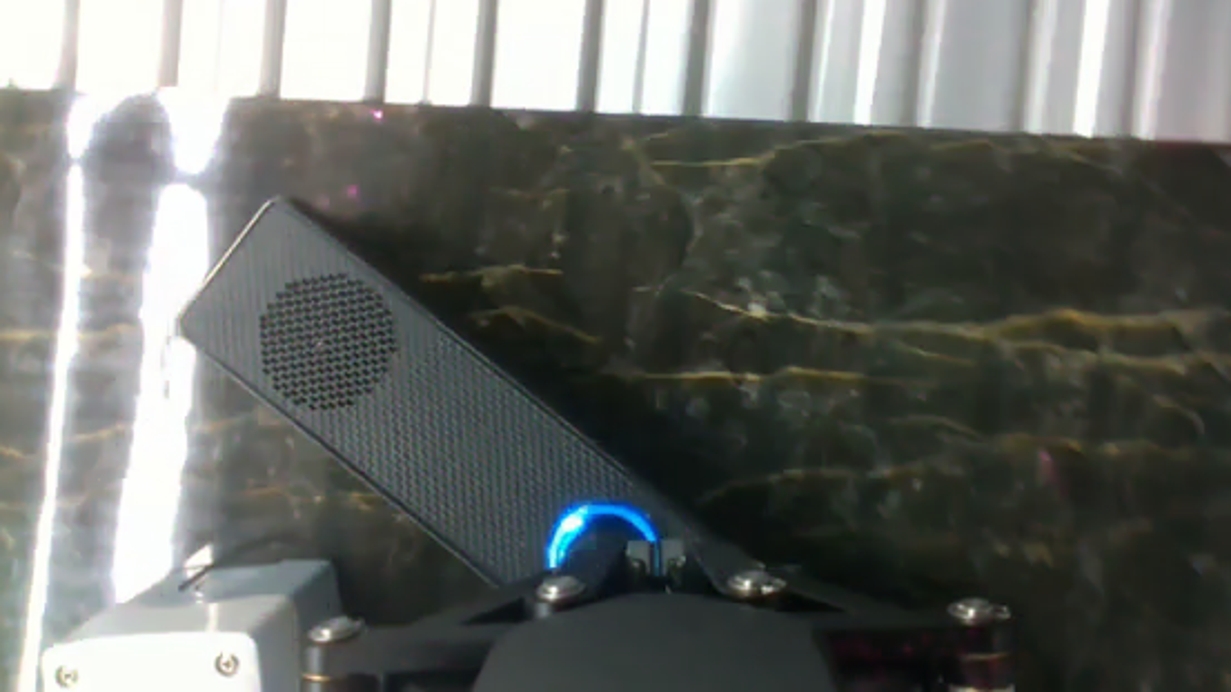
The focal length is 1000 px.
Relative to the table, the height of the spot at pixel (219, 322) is 59mm.
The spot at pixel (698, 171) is 0mm above the table.
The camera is 372mm above the table.
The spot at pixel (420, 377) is 58mm above the table.
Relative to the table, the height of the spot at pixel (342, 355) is 59mm.
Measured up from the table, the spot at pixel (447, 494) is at 58mm.
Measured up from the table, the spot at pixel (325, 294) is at 59mm.
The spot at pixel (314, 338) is 59mm above the table.
